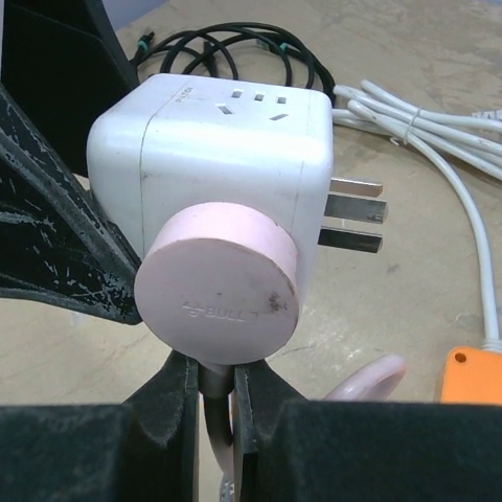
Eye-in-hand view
<question>Teleop here, how wide is the pink round plug @ (217,297) so I can set the jaws?
[1] 0.8 centimeters
[2] 1.6 centimeters
[3] 3.5 centimeters</question>
<answer>3</answer>
<question>In this image, is the white cube adapter narrower than 9 centimeters?
[1] Yes
[2] No</question>
<answer>1</answer>
<question>Farther one, the pink round plug @ (217,297) or the orange socket?
[1] the pink round plug
[2] the orange socket</question>
<answer>2</answer>
<question>Could you tell me how far apart the pink round plug @ (217,297) and the white cube adapter @ (204,140) really are?
[1] 1.6 centimeters
[2] 3.5 centimeters
[3] 0.7 centimeters</question>
<answer>2</answer>
